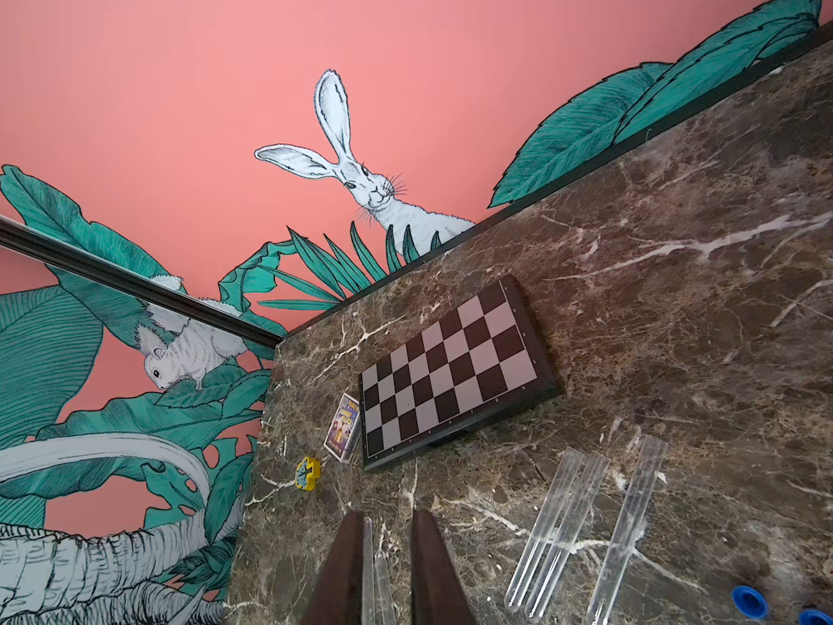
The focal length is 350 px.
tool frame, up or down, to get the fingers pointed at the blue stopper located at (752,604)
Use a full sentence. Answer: For pointing at the blue stopper located at (752,604), the required vertical shift in the tool frame is down.
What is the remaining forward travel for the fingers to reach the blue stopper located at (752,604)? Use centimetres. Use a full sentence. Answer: Along the tool axis, the blue stopper located at (752,604) sits beyond the tool tip by 6.4 cm.
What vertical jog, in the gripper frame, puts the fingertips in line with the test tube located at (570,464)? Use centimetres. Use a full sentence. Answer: The TCP, moving up or down in the tool frame to center on the test tube located at (570,464), needs to go 17.6 cm down.
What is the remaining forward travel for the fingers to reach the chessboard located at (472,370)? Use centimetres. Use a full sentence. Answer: Along the tool axis, the chessboard located at (472,370) sits beyond the tool tip by 28.8 cm.
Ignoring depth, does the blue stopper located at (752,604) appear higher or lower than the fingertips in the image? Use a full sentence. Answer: In the image, the blue stopper located at (752,604) appears lower than the fingertips.
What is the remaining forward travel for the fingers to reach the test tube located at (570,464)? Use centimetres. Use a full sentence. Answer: Along the tool axis, the test tube located at (570,464) sits beyond the tool tip by 18.1 cm.
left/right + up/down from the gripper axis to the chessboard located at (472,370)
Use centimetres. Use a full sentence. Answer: To line the gripper up with the chessboard located at (472,370) in its own frame, it should move 10.0 cm to the right and 15.0 cm down.
